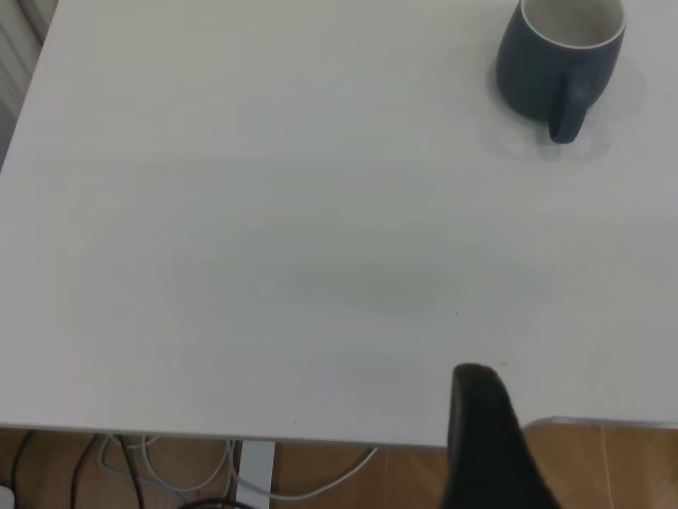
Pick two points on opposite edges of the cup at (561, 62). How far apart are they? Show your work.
True span ≈ 9.2 cm
Opposite edges: (501, 42), (608, 78)
Span in the image = √((608 - 501)² + (78 - 42)²) = 113 px
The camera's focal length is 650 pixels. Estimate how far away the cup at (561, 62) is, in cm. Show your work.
Depth = focal length × true span / span in the image = 650 × 9.2 / 113 = 52.9 cm
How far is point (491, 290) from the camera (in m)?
0.50
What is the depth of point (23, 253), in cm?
52.7
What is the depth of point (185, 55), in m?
0.61
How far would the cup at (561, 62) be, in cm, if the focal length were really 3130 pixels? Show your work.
Depth = focal length × true span / span in the image = 3130 × 9.2 / 113 = 254.8 cm
